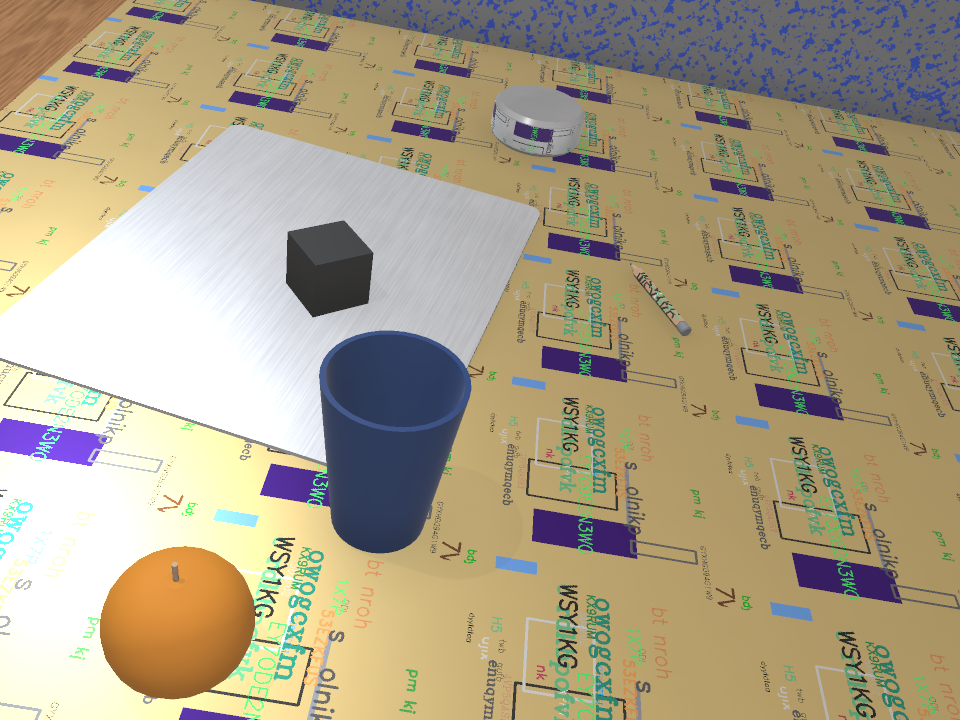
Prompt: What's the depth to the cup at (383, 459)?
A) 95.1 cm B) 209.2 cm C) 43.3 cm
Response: C) 43.3 cm

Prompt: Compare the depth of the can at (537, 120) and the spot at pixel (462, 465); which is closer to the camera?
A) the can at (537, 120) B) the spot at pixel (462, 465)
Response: B) the spot at pixel (462, 465)

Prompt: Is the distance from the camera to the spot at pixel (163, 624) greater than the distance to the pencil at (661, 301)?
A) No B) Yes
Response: A) No

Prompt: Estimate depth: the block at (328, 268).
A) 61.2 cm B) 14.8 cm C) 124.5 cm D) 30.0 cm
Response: A) 61.2 cm

